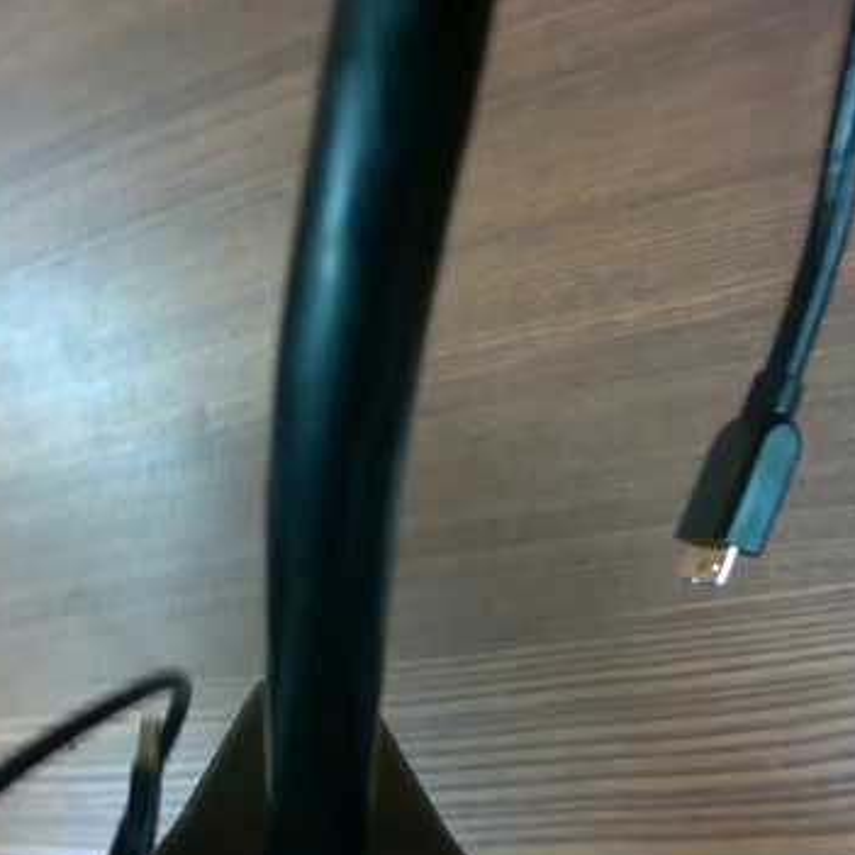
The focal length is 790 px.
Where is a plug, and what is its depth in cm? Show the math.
Position in the image: (756, 446)
Endpoints: (702, 584), (774, 408)
Size in the image = √((774 − 702)² + (584 − 408)²) = 190 px
True size ≈ 7.9 cm
Depth = focal length × true size ÷ size in the image = 790 × 7.9 ÷ 190 = 32.8 cm
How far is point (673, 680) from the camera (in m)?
0.341
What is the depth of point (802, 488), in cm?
32.1
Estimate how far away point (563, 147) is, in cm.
33.7
